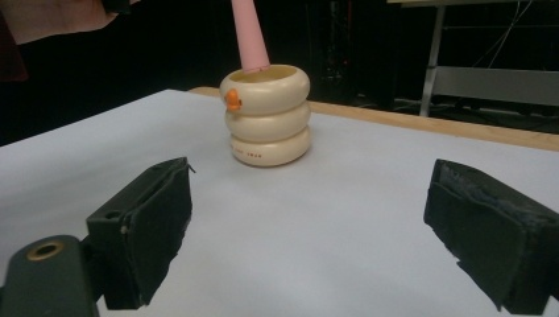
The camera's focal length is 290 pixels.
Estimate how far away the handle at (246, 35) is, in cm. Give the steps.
Real span ≈ 2.6 cm
Opposite edges: (238, 37), (261, 32)
Span in the image = √((261 - 238)² + (37 - 32)²) = 24 px
Distance from the camera = focal length × real span / span in the image = 290 × 2.6 / 24 = 31.4 cm
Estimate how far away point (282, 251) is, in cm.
22.7
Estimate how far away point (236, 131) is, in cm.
32.0
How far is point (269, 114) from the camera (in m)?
0.302
